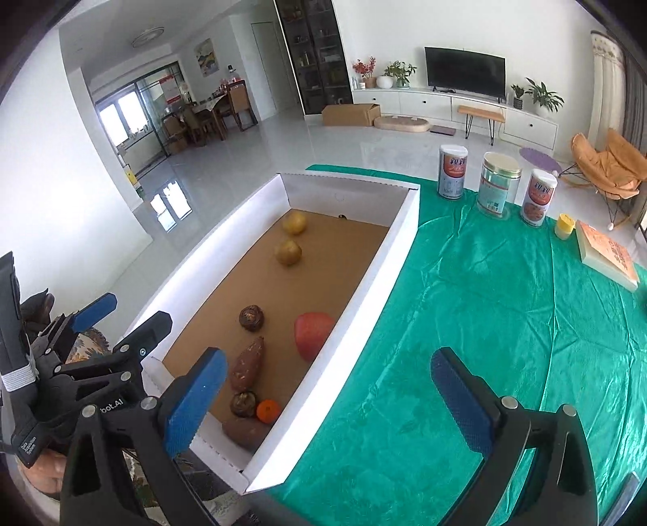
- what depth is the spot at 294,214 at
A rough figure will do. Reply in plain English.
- Approximately 0.47 m.
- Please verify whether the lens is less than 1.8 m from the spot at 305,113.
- no
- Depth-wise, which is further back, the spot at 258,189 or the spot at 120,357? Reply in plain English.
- My answer is the spot at 258,189.
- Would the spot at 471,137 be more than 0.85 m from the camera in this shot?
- yes
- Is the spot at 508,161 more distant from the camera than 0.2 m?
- yes
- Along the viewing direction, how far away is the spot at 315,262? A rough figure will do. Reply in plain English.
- Depth: 0.44 m.
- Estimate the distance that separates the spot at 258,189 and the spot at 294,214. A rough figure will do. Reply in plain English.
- About 0.09 m, straight-line.
